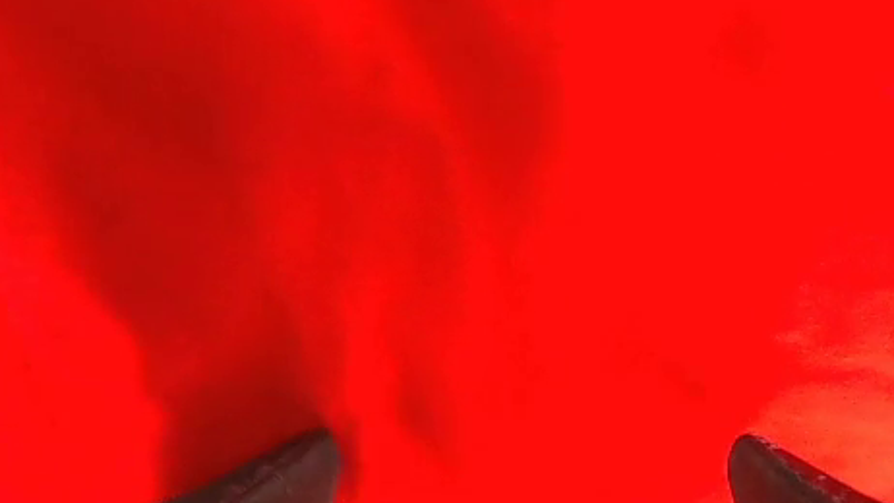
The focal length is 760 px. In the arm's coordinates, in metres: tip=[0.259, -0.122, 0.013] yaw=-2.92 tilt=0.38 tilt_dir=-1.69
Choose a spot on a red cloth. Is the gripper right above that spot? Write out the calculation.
Red cloth: at (544, 190)
Going straight down, the gripper lands at: (526, 450)
Gap right in the image ≈ 0.003 m
Gap up in the image ≈ 0.053 m
Image right, in the arm's axes = (cos(yaw), sin(yaw)) = (cos(-2.92), sin(-2.92)) = (-0.976, -0.220)
Image up, in the arm's axes = (-sin(yaw), cos(yaw)) = (0.220, -0.976)
Move = gap right × image right + gap up × image up = 0.003 × (-0.976, -0.220) + 0.053 × (0.220, -0.976) = (0.009, -0.052) m
Target = tip + move = (0.259, -0.122) + (0.009, -0.052) = (0.268, -0.174) m
Length of the move = √(0.009² + (-0.052)²) = 0.053 m
Lined up (within 0.02 m)? 0.053 ≥ 0.02, so no
